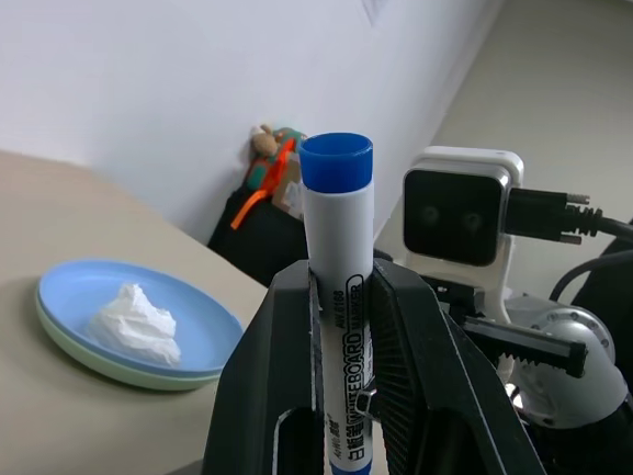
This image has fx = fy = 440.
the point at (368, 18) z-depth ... 129.5 centimetres
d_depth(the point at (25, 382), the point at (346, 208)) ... 18.8 centimetres
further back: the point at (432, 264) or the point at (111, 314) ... the point at (111, 314)
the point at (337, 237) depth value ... 8.8 centimetres
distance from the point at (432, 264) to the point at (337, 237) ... 11.9 centimetres
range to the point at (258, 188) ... 122.4 centimetres
